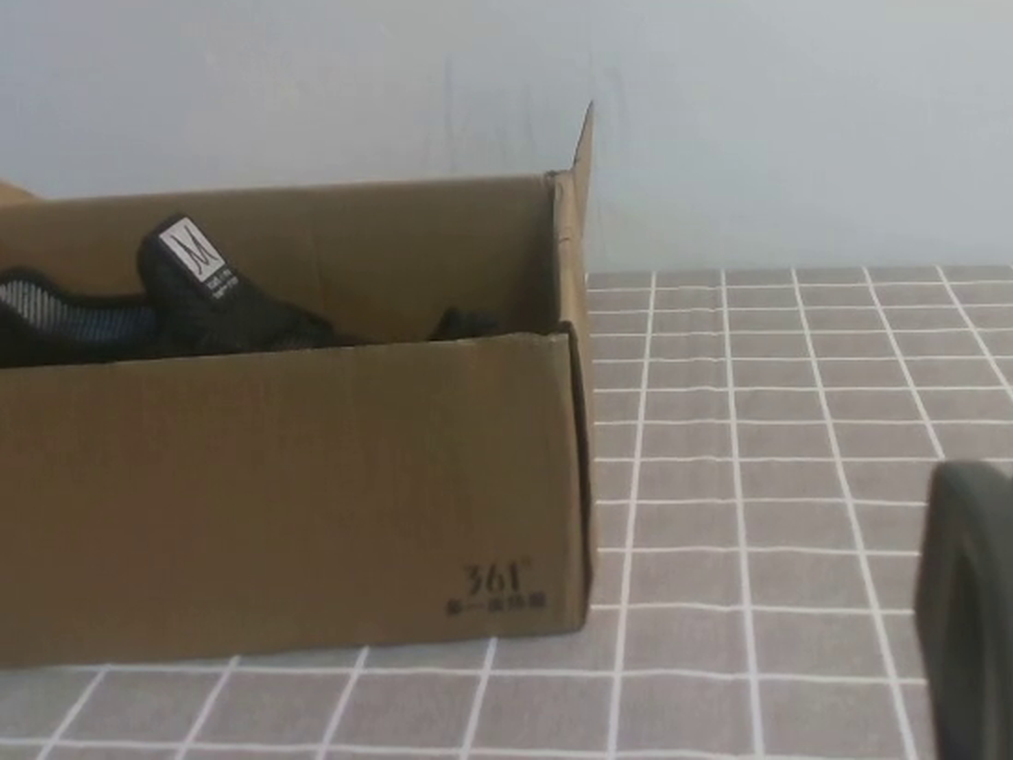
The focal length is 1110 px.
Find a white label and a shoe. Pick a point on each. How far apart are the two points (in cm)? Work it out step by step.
White label: at (187, 242), depth ≈ 51.8 cm
Shoe: at (50, 327), depth ≈ 53.0 cm
Offset across the image ≈ 7.9 cm
Depth offset = 53.0 − 51.8 = 1.2 cm
Total distance = √(offset across the image² + depth offset²) = √(7.9² + 1.2²) = 8.0 cm
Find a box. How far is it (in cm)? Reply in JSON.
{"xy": [379, 493], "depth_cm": 38.8}
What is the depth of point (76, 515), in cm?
38.9
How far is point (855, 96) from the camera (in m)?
0.712
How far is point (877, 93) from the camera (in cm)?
70.9
